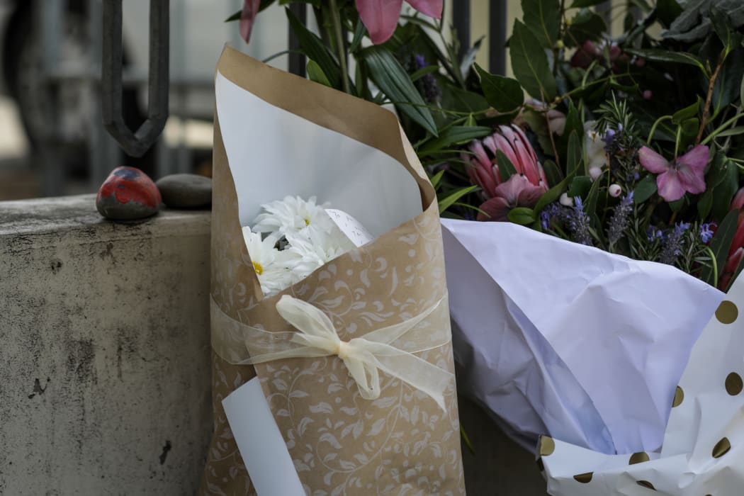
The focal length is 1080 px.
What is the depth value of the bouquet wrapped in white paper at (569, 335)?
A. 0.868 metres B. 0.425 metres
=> A
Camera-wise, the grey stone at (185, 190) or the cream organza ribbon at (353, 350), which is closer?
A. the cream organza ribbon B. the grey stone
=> A
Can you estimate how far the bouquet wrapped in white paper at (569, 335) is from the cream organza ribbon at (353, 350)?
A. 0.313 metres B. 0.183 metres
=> B
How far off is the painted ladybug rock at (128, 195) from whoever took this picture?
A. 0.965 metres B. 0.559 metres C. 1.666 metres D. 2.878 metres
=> A
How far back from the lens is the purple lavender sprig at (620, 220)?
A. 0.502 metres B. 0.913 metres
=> B
